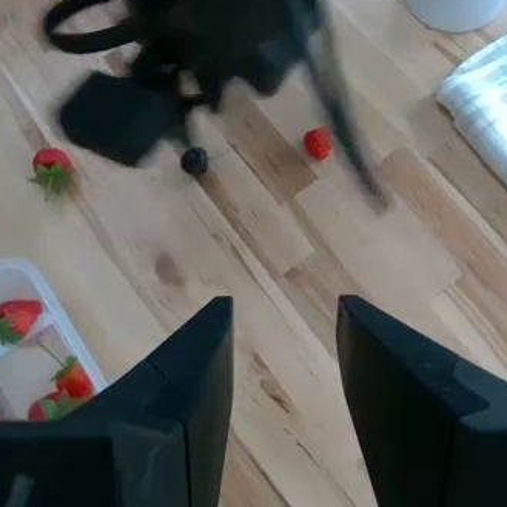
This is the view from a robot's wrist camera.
Q: For someone behind the camera facing the same way, is the red strawberry at pixel (51, 161) on their right-hand side?
(A) yes
(B) no
A: B
Q: If the arm reached for the image centre instead of the small strawberry at pixel (10, 319), which way would it need to shift to reach the small strawberry at pixel (10, 319), left or right?
(A) left
(B) right
A: A
Q: Where would the red strawberry at pixel (51, 161) land, bottom or top, once the image is given a quarter-turn clockwise?
(A) bottom
(B) top
A: B
